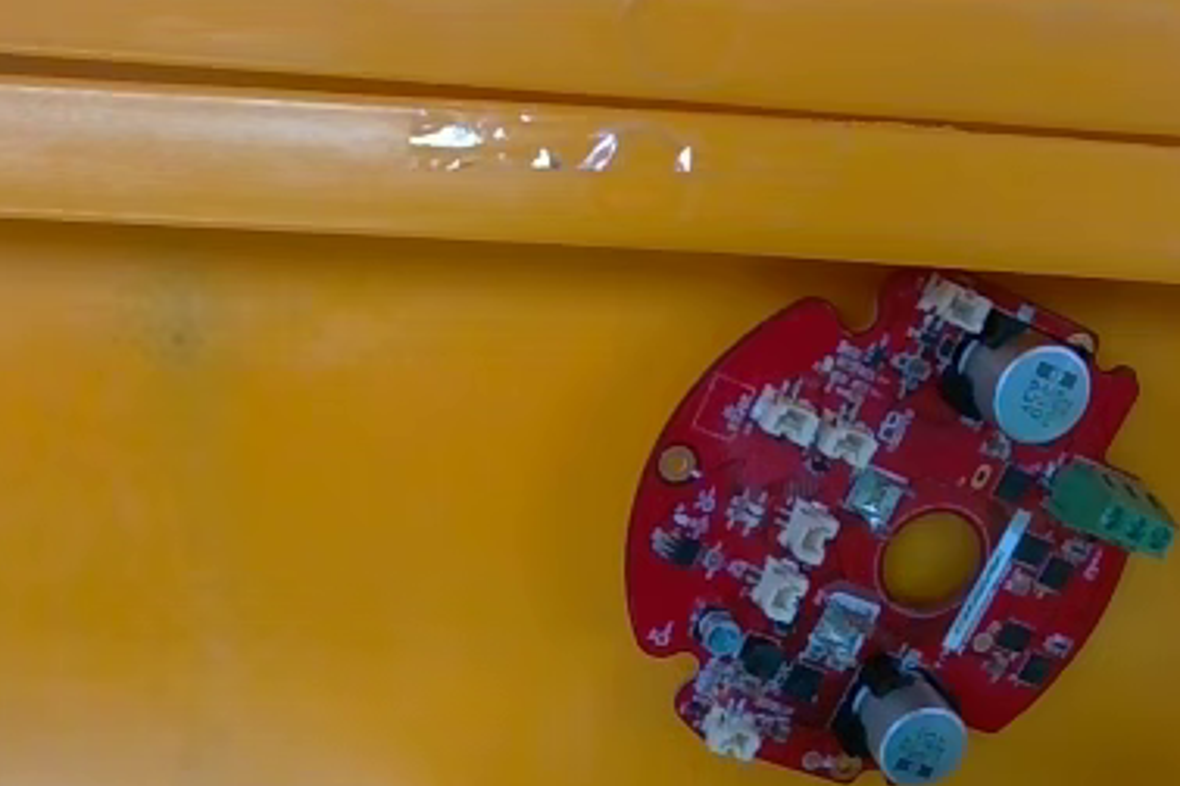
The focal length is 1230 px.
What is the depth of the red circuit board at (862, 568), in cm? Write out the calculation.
Real size ~ 9.0 cm
Edge pixels: (779, 763), (985, 284)
Apparent size = sqrt((985 - 779)**2 + (763 - 284)**2) = 521 px
Depth = focal length * real size / apparent size = 1230 * 9.0 / 521 = 21.2 cm
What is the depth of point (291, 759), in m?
0.23
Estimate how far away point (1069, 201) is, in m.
0.14
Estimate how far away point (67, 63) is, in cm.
13.1
